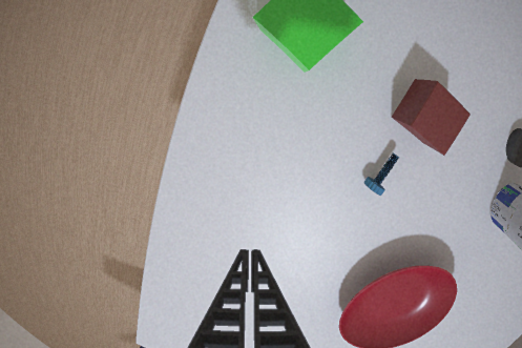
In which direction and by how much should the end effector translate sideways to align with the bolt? right by 0.133 metres
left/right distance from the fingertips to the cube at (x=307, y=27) right by 0.042 metres
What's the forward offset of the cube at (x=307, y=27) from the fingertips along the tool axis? roughly 0.113 metres
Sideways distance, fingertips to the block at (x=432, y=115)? right by 0.157 metres
